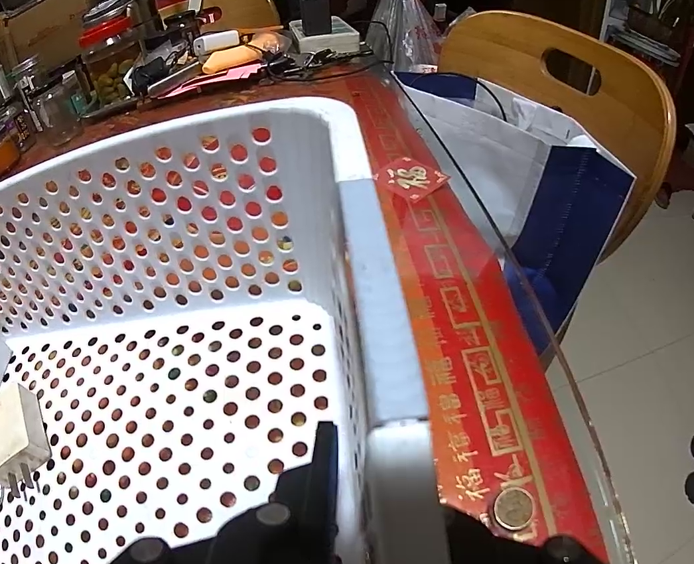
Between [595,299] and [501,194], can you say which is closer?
[501,194]

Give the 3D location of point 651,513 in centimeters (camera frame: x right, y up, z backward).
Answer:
(80.7, -57.5, -71.1)

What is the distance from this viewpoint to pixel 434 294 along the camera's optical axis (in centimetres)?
25.1

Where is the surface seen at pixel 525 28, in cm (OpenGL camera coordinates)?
(25.7, 38.1, -47.5)

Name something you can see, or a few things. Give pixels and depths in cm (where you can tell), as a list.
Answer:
- wooden chair [586,93]
- coin [511,509]: 15.7 cm
- blue-and-white bag [552,172]: 41.0 cm

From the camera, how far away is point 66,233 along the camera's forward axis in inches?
7.41

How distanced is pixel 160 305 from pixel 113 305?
0.033 meters

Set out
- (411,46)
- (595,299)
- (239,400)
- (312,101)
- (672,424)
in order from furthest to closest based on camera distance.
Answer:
(595,299)
(672,424)
(411,46)
(239,400)
(312,101)

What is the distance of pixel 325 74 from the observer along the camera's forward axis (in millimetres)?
525

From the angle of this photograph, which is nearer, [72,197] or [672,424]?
[72,197]

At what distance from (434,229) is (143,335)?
0.211 metres

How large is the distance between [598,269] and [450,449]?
138.5cm

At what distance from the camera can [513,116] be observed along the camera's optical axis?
1.744 ft

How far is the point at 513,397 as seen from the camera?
20.1 centimetres

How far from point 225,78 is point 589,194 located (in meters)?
0.488

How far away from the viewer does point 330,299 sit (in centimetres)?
22.4

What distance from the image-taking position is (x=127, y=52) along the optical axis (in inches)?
19.29

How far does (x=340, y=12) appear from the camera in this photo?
0.851 meters
